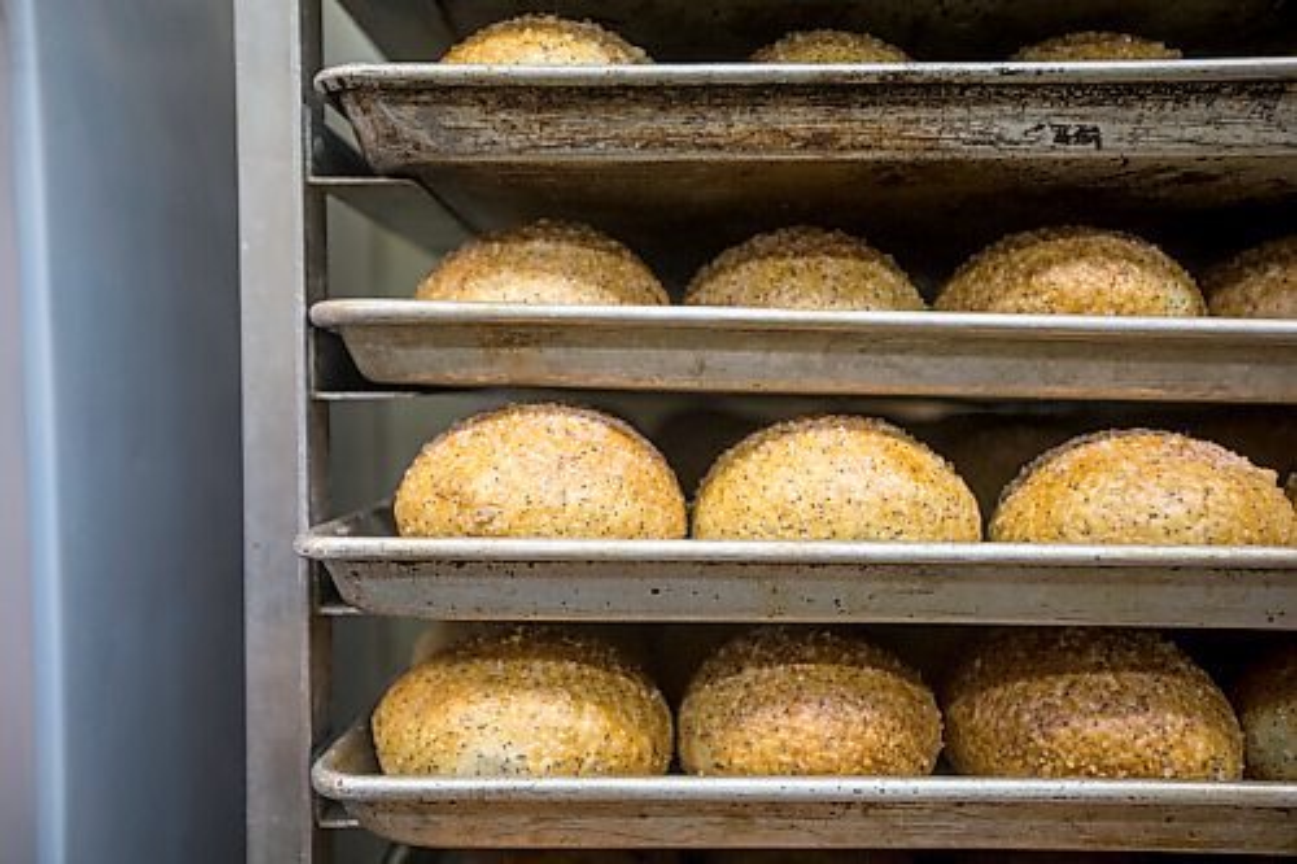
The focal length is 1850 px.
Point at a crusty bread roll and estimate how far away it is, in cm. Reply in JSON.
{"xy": [1088, 709], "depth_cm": 71.0}
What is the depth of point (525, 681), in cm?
71.6
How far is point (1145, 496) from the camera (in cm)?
69.8
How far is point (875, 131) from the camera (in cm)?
69.0
